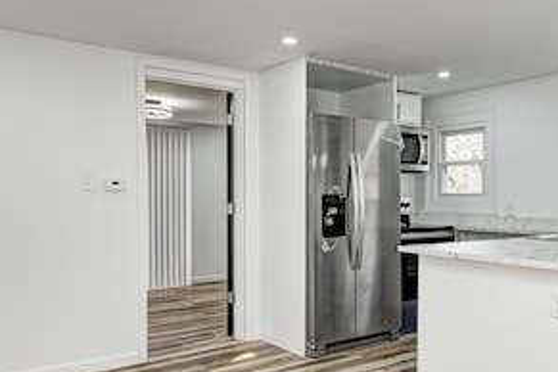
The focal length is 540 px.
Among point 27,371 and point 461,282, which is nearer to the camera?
point 461,282

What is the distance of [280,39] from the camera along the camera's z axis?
3811mm

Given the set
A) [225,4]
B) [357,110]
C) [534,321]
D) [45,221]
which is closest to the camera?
[534,321]

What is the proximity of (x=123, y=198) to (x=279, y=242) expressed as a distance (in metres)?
1.27

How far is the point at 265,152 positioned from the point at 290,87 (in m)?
0.62

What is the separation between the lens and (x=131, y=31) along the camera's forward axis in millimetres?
3676

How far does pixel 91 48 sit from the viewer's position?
3.99 meters

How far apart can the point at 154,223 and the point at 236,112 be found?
320 centimetres

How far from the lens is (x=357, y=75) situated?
4.72 m

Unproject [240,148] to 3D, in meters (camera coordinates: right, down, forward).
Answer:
(-0.31, -0.32, 4.74)

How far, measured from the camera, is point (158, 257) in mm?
7470

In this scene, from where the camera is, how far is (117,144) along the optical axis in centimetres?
407

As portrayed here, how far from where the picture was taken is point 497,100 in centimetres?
526

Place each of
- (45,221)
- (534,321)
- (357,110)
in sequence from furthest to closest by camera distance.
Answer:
(357,110), (45,221), (534,321)

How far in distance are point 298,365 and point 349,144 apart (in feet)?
5.82

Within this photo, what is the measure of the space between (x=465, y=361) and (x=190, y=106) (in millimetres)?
4722

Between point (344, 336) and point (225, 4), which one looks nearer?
point (225, 4)

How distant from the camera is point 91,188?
3.96 meters

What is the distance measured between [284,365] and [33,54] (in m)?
2.77

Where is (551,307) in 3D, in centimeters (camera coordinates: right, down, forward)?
(126, 56, 239)

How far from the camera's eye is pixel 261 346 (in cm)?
452

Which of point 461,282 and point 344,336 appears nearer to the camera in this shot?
point 461,282

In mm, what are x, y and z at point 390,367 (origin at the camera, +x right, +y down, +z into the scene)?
(821, 1325, 3869)
